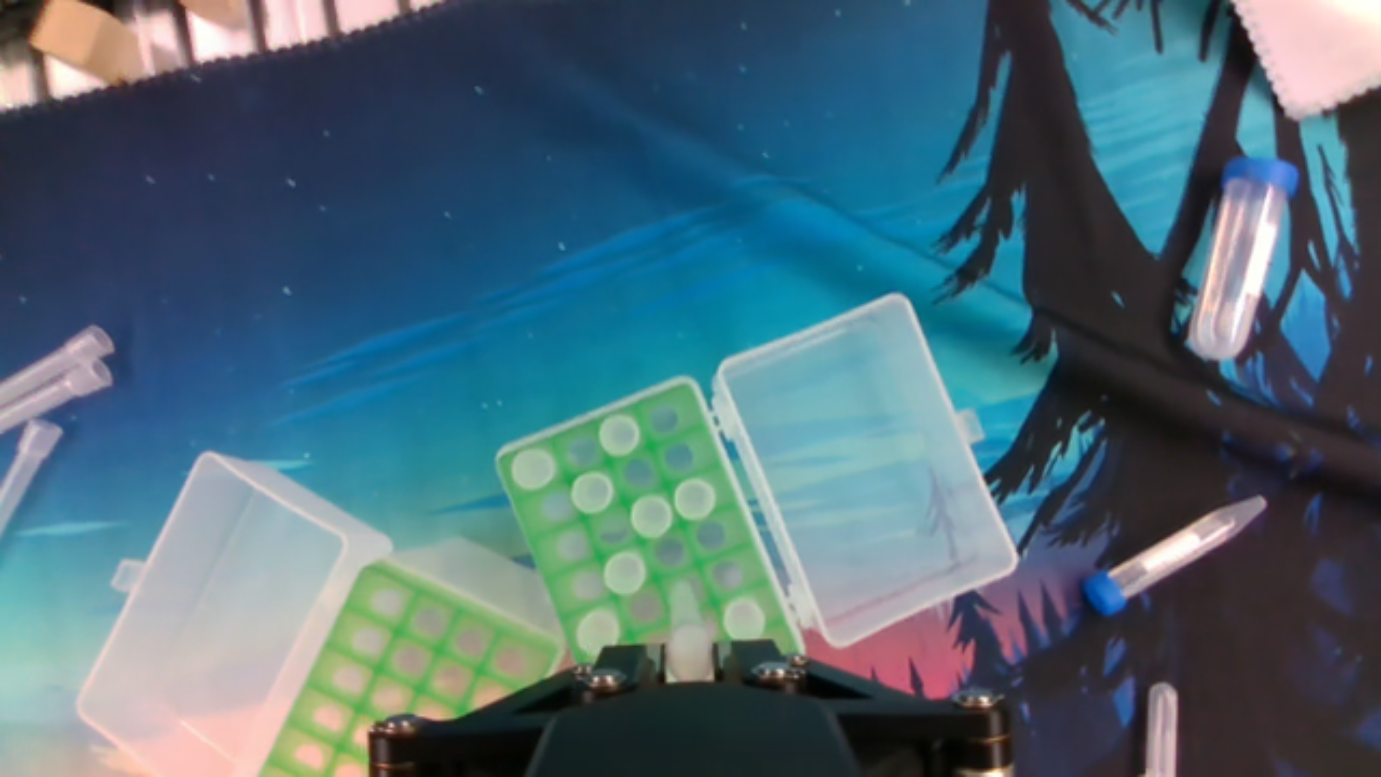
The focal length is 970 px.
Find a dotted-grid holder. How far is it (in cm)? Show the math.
Position in the image: (635, 519)
Edge pixels: (548, 589), (744, 510)
Size in pixels = sqrt((744 - 548)**2 + (589 - 510)**2) = 211 px
True size ~ 8.4 cm
Depth = focal length * true size / size in pixels = 970 * 8.4 / 211 = 38.6 cm
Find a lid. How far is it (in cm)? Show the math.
Position in the image: (842, 424)
Edge pixels: (805, 330), (916, 609)
Size in pixels = sqrt((916 - 805)**2 + (609 - 330)**2) = 300 px
True size ~ 15.9 cm
Depth = focal length * true size / size in pixels = 970 * 15.9 / 300 = 51.4 cm
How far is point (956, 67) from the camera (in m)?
0.526
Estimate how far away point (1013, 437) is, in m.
0.520
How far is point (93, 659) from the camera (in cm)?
51.5
